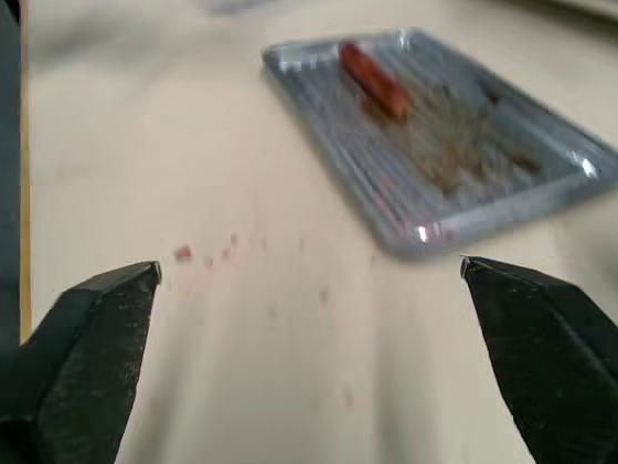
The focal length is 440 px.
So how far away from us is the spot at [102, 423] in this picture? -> About 0.069 meters from the camera.
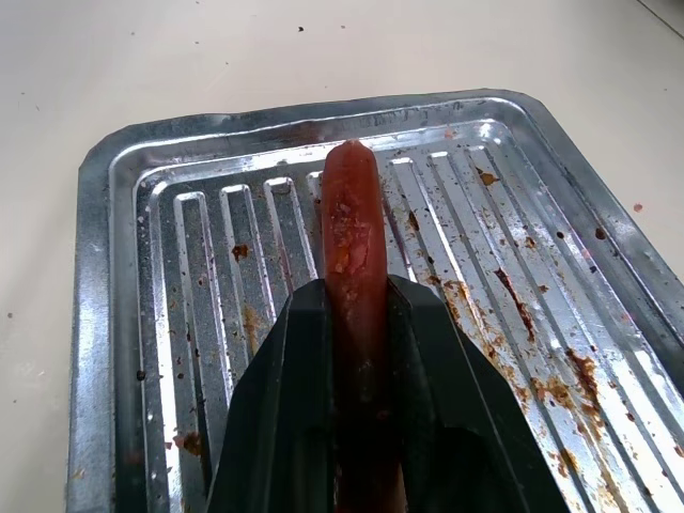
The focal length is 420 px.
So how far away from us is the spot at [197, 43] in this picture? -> About 0.176 meters from the camera.
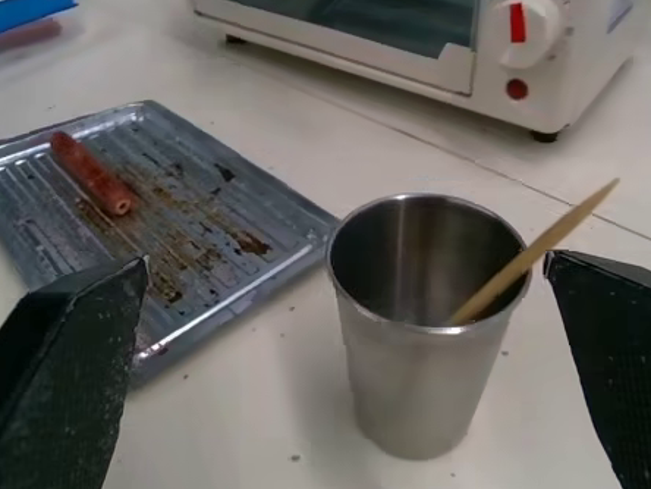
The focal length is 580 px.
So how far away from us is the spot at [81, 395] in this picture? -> About 0.075 meters from the camera.
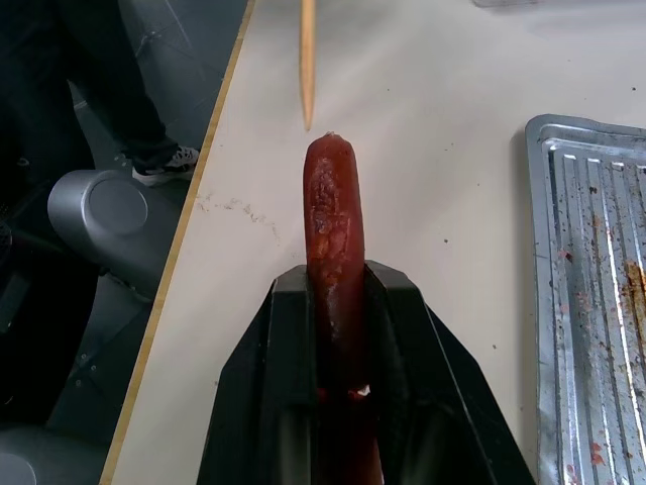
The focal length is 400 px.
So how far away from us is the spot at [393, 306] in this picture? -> About 0.072 meters from the camera.
